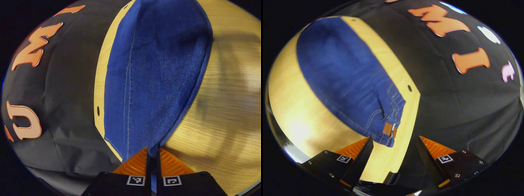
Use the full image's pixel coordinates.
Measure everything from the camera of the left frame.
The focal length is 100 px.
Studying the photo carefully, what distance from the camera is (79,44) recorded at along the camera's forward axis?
0.418 metres

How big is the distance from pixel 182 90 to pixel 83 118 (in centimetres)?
52.2

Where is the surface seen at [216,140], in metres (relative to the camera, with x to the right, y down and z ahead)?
(0.081, 0.046, 0.062)

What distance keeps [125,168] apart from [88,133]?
1.667 ft

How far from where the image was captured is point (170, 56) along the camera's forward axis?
4.27 inches

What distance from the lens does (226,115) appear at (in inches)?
2.28

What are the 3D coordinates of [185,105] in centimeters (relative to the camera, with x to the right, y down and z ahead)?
(5.7, 0.8, 9.5)

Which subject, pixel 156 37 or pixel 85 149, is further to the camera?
pixel 85 149

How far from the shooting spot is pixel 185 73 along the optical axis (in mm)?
92

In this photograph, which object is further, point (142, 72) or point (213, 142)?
point (142, 72)

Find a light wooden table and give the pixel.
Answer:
[244, 104]

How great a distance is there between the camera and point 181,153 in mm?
96

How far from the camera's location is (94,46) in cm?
46.7

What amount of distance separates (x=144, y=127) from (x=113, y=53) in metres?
0.224

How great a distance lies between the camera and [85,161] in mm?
440

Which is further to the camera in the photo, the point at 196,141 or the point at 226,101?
the point at 196,141

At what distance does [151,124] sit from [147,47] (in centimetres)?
13.0

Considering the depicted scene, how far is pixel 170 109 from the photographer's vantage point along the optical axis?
108 millimetres
